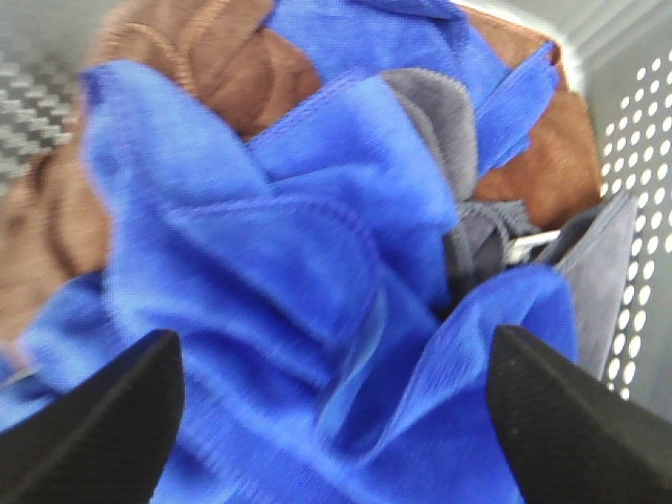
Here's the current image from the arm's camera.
Holding the gripper in place, would the grey perforated basket seen at x=641, y=159 need a rightward shift to come in line with it? Write 1 for yes and 0 for no.
Answer:
0
Does the grey cloth seen at x=446, y=116 need to be pushed right or left to be horizontally centred in the photo?
Answer:
left
For the grey cloth seen at x=446, y=116, the stationary target, which direction must the towel seen at x=314, y=264 be moved horizontally in the image?
Answer:
right
Moving the brown cloth seen at x=211, y=53 horizontally to reach the grey perforated basket seen at x=641, y=159: right or left?
Answer:
right
Say the robot moves its gripper 80 millimetres forward in the direction it's pointing. Would the fingertips end up past where they'd be level with the brown cloth seen at x=211, y=53? Write 1 for yes and 0 for no.
Answer:
0
